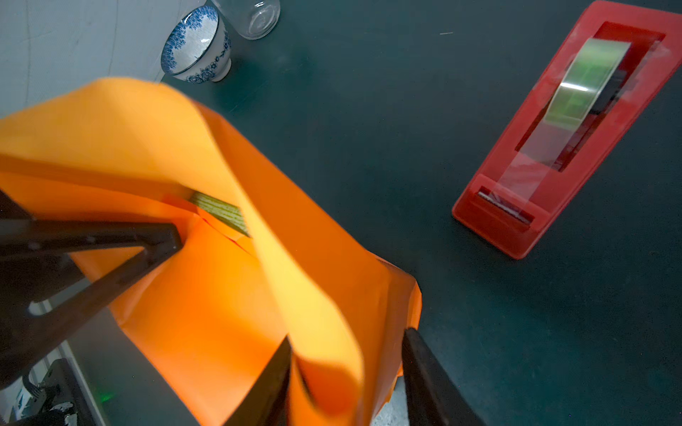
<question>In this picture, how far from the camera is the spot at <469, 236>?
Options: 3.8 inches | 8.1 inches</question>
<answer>8.1 inches</answer>
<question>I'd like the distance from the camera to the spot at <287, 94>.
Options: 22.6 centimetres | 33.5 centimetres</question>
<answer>33.5 centimetres</answer>
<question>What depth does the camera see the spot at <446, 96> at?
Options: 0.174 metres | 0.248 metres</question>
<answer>0.248 metres</answer>
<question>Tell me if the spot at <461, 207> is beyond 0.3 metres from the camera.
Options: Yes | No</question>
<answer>No</answer>
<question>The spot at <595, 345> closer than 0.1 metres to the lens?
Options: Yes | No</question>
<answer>No</answer>
